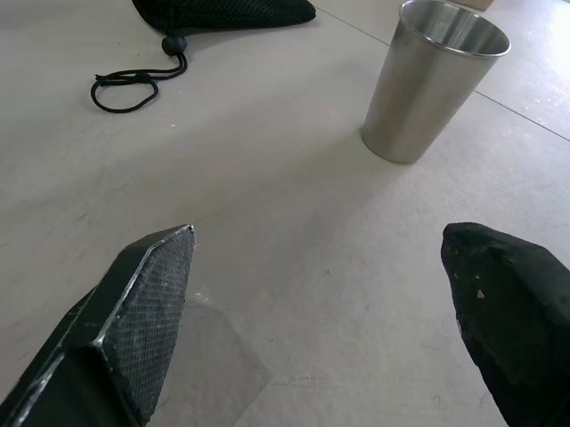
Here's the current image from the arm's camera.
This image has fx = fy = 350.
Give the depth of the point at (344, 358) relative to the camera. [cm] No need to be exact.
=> Approximately 15 cm
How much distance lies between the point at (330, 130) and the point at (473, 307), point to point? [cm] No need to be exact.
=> Approximately 19 cm
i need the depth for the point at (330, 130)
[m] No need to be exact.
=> Approximately 0.25 m
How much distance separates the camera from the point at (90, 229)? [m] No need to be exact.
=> Approximately 0.17 m
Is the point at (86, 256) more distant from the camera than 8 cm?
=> Yes
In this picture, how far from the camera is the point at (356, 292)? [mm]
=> Approximately 175 mm
